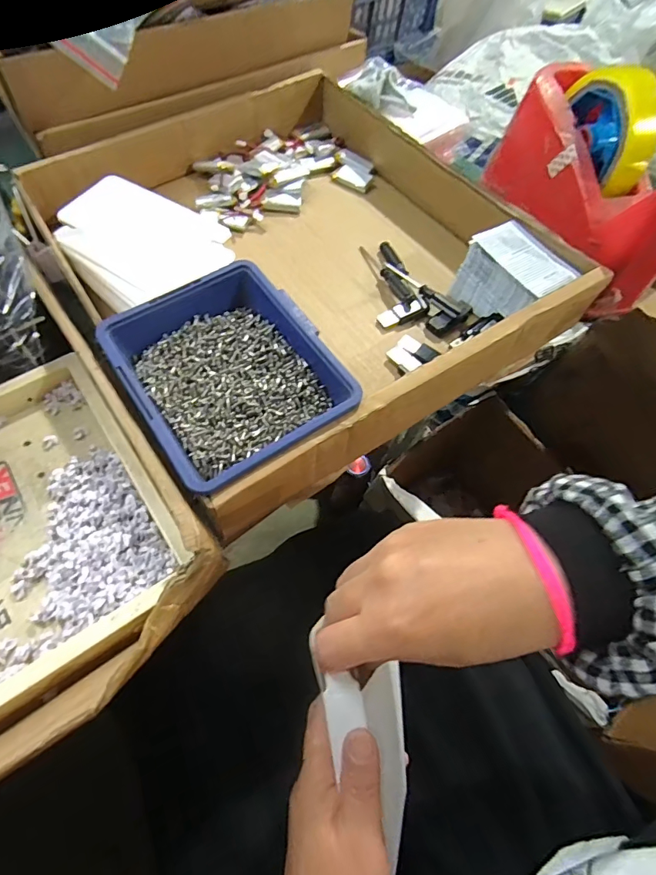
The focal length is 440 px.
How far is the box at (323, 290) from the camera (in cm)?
38.4
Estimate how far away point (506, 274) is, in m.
0.335
